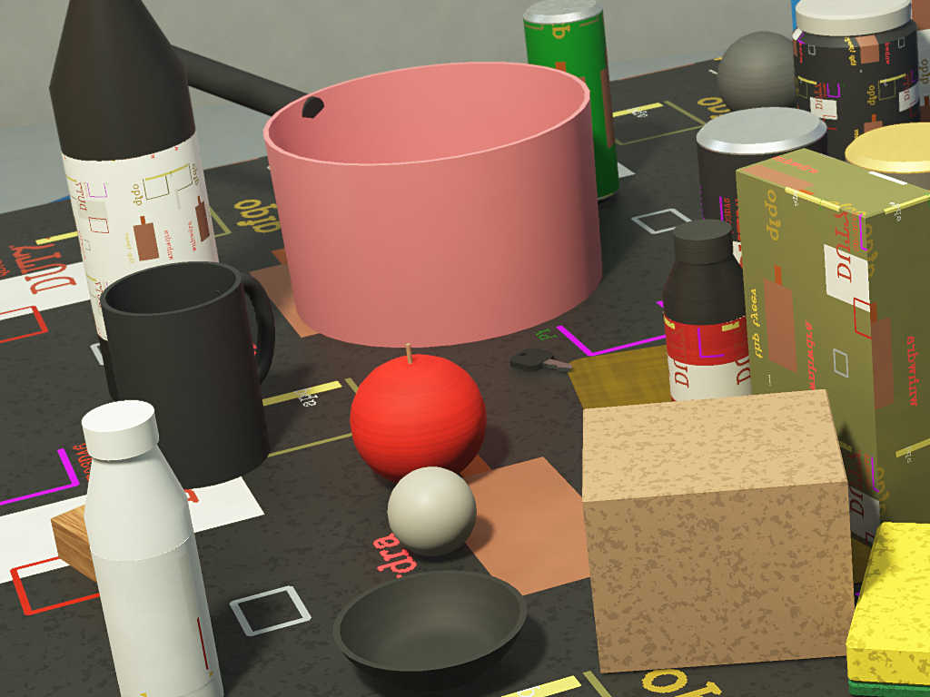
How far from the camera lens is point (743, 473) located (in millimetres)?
921

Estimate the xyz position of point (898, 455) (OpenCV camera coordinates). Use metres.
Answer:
(0.196, 0.048, 1.001)

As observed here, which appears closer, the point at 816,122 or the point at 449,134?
the point at 816,122

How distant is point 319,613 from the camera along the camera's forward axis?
1.028m

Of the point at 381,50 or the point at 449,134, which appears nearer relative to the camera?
the point at 449,134

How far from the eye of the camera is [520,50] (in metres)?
4.202

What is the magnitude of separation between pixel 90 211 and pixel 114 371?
112mm

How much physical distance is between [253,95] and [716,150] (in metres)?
0.335

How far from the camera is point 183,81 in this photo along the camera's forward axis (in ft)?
4.015

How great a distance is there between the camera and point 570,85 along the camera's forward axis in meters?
1.379

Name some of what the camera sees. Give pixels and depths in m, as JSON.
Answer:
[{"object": "box", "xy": [845, 317], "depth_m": 0.984}, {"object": "jar", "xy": [856, 66], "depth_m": 1.444}]

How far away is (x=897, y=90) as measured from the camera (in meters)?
1.456

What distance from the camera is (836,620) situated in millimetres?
932

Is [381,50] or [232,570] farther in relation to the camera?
[381,50]

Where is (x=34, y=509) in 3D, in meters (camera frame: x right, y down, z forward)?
(-0.226, 0.085, 1.165)

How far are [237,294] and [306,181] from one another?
15.9 cm

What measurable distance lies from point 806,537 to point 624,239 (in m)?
0.536

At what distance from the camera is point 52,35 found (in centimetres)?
420.4
